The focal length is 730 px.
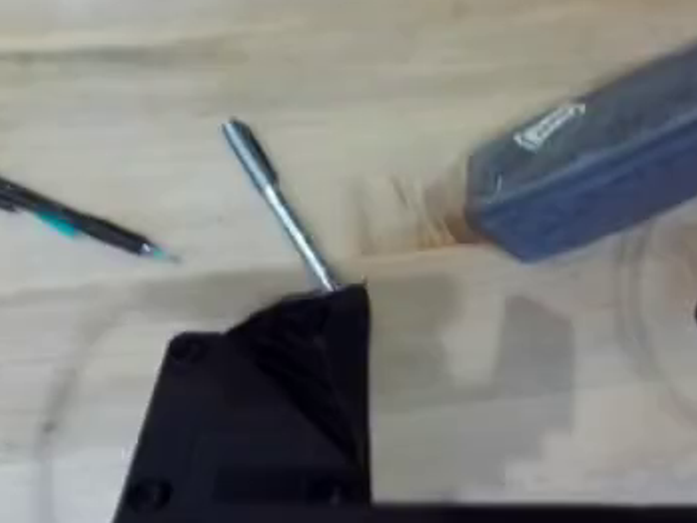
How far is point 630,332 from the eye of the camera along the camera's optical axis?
427mm

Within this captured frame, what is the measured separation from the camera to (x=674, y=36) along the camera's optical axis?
1.477ft

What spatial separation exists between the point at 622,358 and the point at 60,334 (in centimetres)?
31.9

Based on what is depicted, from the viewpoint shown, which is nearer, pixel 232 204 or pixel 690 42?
pixel 232 204

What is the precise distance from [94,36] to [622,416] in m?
0.38

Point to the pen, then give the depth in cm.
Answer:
(266, 178), 41.3 cm

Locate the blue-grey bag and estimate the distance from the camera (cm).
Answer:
(666, 134), 33.9 cm

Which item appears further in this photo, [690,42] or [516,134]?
[690,42]

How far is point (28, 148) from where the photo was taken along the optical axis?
41.1 cm

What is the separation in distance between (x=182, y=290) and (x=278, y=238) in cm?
6.1

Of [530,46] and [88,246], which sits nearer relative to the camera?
[88,246]

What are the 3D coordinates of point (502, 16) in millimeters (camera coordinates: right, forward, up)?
(95, 443, 151)

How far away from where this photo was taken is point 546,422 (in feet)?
1.37

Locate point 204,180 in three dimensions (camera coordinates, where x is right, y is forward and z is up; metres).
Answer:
(-0.082, 0.417, 0.046)

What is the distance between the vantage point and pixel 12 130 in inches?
16.21

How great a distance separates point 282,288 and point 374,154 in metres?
0.10

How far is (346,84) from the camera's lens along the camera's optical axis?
0.43 meters

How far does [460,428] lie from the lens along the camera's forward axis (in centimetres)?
41.3

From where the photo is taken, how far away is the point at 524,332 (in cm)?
42.2
